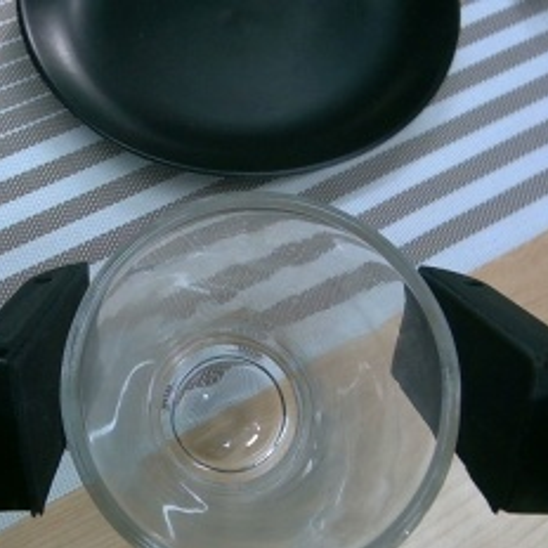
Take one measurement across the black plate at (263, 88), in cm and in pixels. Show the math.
Actual span ≈ 17.6 cm
Edges: (50, 87), (438, 87)
Span in the image = 438 - 50 = 388 px
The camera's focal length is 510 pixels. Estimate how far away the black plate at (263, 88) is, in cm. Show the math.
Distance from the camera = focal length · actual span / span in the image = 510 · 17.6 / 388 = 23.1 cm
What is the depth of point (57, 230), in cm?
23.2
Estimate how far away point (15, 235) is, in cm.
23.0
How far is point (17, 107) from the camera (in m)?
0.249
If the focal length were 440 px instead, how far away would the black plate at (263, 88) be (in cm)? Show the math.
Distance from the camera = focal length · actual span / span in the image = 440 · 17.6 / 388 = 20.0 cm
